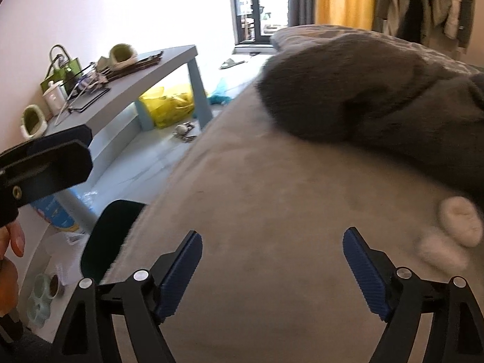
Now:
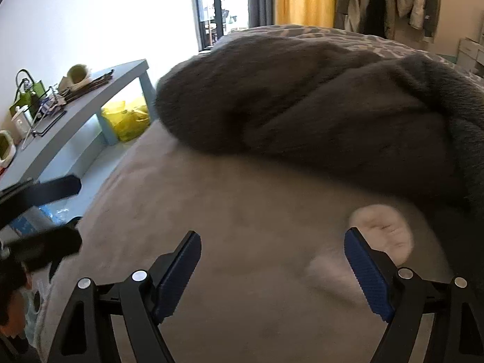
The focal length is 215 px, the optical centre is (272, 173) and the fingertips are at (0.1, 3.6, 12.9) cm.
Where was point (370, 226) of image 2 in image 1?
[456, 213]
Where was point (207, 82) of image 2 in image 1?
[336, 70]
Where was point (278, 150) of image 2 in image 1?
[392, 142]
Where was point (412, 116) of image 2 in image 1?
[482, 126]
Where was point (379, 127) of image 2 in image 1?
[464, 132]
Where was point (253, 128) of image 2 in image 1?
[370, 120]
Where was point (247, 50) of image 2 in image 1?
[365, 47]
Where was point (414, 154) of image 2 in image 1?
out of view
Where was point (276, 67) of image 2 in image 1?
[390, 68]
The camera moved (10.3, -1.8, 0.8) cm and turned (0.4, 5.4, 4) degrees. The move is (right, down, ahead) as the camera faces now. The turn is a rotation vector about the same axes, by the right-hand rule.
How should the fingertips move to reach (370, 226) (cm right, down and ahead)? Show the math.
In image 1: (456, 213)
Lens distortion: too large to triangulate
Depth ~ 18.3 cm
Right of the camera ~ 9.3 cm
Down from the camera ~ 5.0 cm
Offset = (right, down, depth) - fingertips = (9.3, 5.0, 18.3) - (0.1, 3.6, 12.9) = (9.2, 1.4, 5.4) cm
Between the fingers? no
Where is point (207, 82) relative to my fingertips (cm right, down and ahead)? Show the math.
In image 1: (336, 70)
Lens distortion: too large to triangulate
Depth ~ 19.5 cm
Right of the camera ~ -6.5 cm
Down from the camera ~ -9.1 cm
Offset = (right, down, depth) - fingertips = (-6.5, -9.1, 19.5) - (0.1, 3.6, 12.9) = (-6.6, -12.7, 6.6) cm
Between the fingers? no
